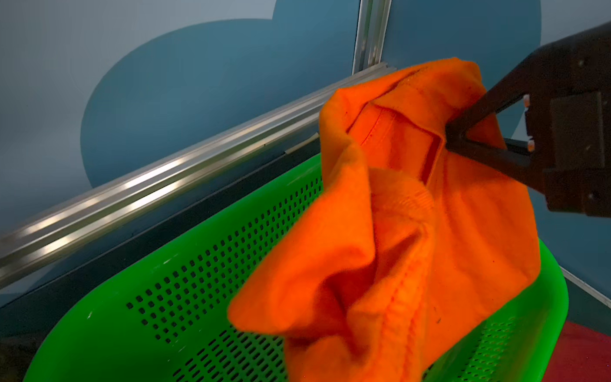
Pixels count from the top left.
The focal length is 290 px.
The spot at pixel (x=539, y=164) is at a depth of 12.9 centimeters.
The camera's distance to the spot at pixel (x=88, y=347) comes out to 22.7 centimeters.
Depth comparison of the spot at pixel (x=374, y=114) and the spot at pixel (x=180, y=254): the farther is the spot at pixel (x=180, y=254).
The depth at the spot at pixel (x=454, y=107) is 17.8 centimeters.
